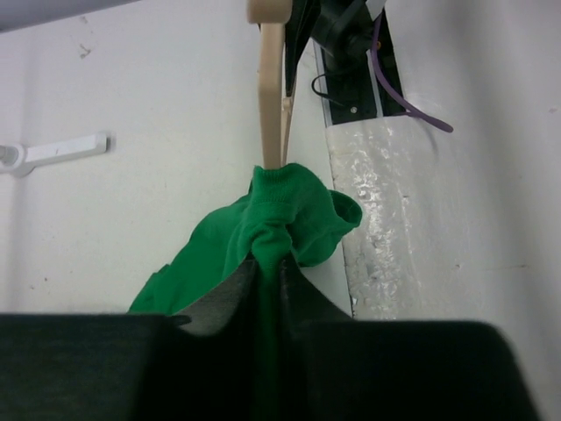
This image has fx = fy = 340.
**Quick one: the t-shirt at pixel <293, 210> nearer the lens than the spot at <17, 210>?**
yes

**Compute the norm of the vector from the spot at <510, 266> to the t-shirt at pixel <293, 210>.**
17.3 inches

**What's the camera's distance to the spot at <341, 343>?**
1.4 inches

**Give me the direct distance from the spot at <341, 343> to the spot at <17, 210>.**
29.6 inches

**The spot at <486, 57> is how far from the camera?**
20.7 inches

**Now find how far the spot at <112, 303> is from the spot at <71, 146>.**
11.3 inches

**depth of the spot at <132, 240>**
21.9 inches

